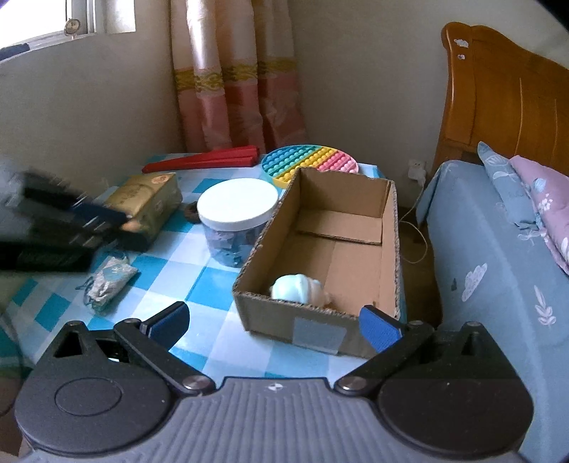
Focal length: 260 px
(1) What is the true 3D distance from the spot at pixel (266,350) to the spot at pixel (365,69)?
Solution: 114.8 cm
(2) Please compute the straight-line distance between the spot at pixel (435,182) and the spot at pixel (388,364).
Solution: 110.8 cm
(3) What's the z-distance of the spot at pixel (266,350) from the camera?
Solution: 23.7 cm
